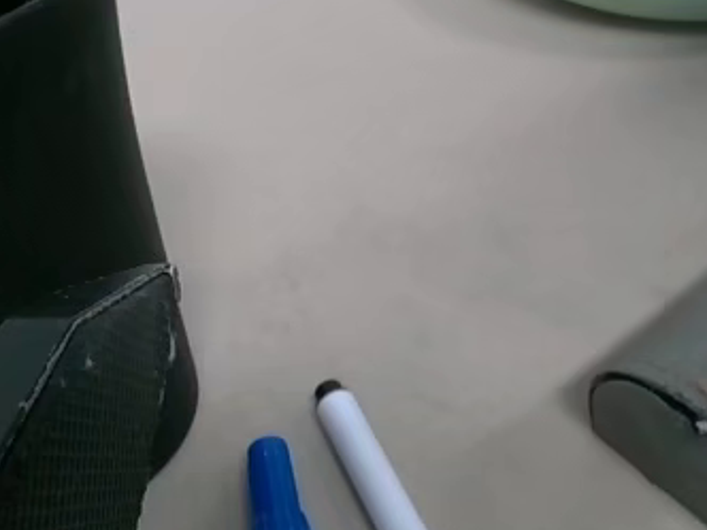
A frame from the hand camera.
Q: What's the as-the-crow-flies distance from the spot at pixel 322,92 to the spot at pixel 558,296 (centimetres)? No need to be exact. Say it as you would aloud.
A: thirteen centimetres
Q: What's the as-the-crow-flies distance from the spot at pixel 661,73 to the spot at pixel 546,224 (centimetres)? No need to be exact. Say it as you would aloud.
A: nine centimetres
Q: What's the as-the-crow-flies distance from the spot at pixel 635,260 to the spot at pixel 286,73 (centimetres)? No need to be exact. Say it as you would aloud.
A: fifteen centimetres
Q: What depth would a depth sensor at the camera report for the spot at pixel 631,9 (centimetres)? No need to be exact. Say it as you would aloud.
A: thirty-one centimetres
